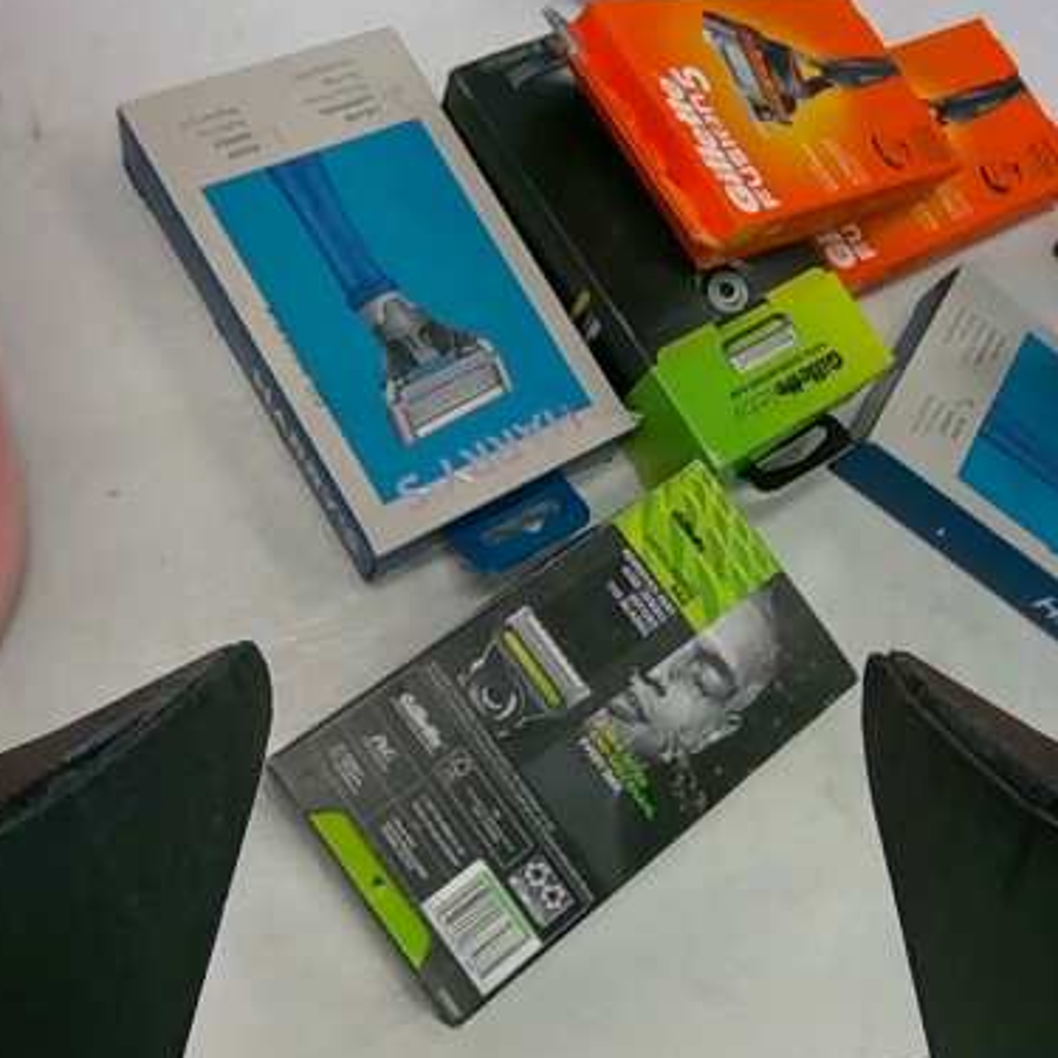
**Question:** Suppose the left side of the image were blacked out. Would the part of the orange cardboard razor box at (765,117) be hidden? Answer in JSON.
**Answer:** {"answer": "no"}

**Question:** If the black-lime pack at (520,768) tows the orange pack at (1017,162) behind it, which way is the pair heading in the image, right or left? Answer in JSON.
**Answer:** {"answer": "left"}

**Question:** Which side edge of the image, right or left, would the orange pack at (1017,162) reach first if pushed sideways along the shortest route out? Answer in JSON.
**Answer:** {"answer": "right"}

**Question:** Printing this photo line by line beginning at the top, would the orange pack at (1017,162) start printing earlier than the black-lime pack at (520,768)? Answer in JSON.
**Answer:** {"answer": "yes"}

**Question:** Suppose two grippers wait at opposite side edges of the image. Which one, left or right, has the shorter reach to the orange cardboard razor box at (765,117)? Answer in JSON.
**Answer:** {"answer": "right"}

